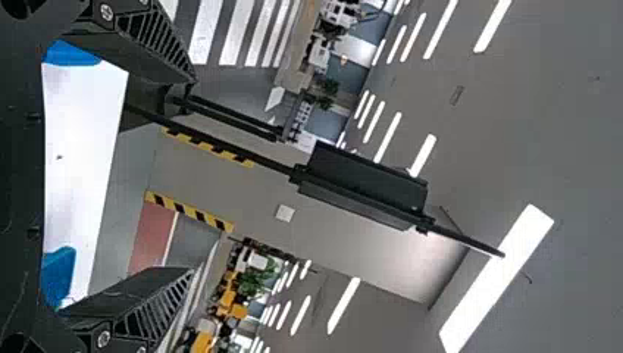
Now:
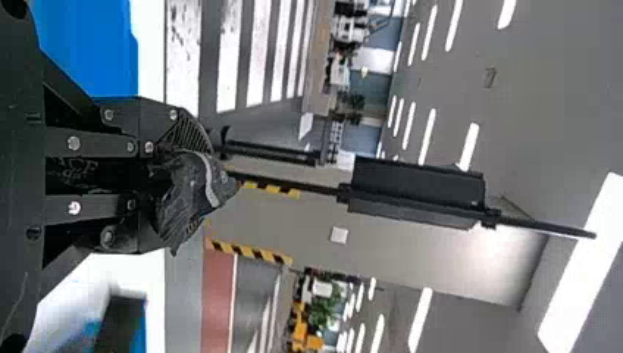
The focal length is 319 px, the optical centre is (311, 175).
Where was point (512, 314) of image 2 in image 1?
[423, 311]
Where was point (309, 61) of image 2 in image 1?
[292, 34]
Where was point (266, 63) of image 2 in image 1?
[248, 25]
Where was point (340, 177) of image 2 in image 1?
[297, 157]
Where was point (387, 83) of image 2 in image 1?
[363, 75]
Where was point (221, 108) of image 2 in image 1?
[191, 59]
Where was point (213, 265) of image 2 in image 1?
[151, 218]
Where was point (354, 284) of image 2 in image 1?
[289, 262]
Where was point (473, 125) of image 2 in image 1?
[431, 136]
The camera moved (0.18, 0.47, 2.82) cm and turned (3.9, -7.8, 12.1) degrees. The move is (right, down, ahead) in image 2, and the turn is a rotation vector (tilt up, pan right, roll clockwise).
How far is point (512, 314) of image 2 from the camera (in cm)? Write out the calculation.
In image 1: (423, 311)
Lens distortion: small
With the camera's turn undone = (423, 311) rotated by (-3.9, 7.8, -12.1) degrees = (511, 313)
Disparity in x = 511 - 512 = -1 px, too small to triangulate
Depth ≈ 263.0 cm
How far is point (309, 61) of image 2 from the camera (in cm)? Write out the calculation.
In image 1: (292, 34)
Lens distortion: small
With the camera's turn undone = (292, 34) rotated by (-3.9, 7.8, -12.1) degrees = (309, 62)
Disparity in y = 62 - 61 = 1 px, too small to triangulate
Depth ≈ 658.6 cm
